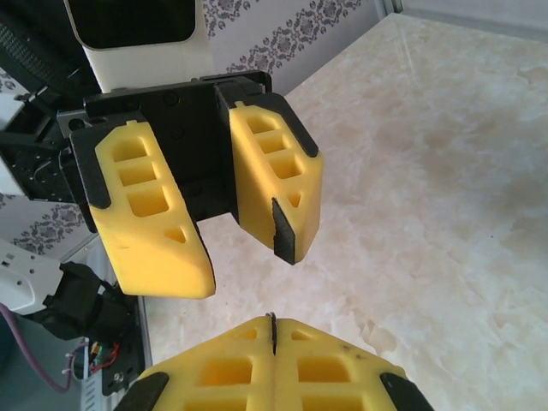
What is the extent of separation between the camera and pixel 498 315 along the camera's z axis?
0.30 m

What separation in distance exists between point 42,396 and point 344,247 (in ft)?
1.76

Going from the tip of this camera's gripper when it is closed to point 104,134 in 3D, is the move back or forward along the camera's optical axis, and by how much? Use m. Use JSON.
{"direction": "forward", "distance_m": 0.022}

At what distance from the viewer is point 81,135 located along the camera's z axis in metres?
0.11

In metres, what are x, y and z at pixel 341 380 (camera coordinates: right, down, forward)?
(0.014, 0.037, 0.072)

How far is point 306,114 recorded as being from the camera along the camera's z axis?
2.084 feet

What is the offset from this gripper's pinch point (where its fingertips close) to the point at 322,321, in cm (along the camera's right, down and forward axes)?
(5.4, 9.3, 29.1)

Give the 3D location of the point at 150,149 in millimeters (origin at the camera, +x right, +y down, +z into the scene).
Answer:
(-42, -20, 114)

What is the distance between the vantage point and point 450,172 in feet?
1.36

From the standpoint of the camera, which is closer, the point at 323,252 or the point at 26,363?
the point at 323,252

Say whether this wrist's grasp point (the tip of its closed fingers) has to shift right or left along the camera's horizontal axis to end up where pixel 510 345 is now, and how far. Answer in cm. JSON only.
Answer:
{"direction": "right", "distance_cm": 20.3}

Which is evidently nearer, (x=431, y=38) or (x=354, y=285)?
(x=354, y=285)

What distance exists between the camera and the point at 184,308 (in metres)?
0.50

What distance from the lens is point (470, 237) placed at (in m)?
0.36

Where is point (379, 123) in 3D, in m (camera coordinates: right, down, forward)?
(0.165, -0.133, 0.525)

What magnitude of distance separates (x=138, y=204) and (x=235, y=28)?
651 mm

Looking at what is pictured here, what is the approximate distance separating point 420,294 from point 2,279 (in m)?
0.46

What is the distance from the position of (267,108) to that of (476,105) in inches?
17.03

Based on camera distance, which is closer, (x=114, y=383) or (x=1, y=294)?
(x=1, y=294)

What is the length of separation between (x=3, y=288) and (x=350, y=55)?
688 mm

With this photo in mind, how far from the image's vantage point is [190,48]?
5.68 inches

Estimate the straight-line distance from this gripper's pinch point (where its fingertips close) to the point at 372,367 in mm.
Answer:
34

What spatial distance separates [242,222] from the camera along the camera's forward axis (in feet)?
0.51

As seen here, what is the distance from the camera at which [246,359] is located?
70 millimetres

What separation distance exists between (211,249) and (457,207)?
35.9 centimetres

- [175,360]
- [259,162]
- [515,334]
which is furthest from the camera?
[515,334]

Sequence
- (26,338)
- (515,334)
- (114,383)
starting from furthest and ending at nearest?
1. (26,338)
2. (114,383)
3. (515,334)
